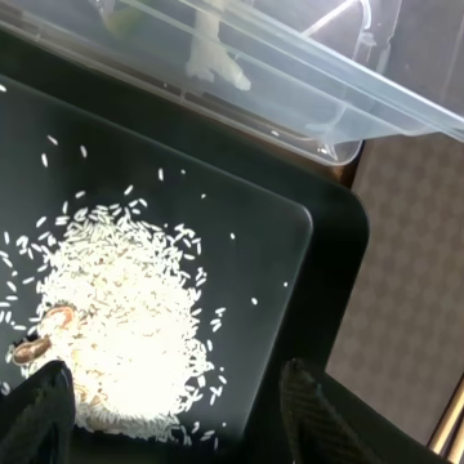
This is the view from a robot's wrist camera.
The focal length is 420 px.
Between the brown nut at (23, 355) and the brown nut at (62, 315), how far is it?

about 1.1 inches

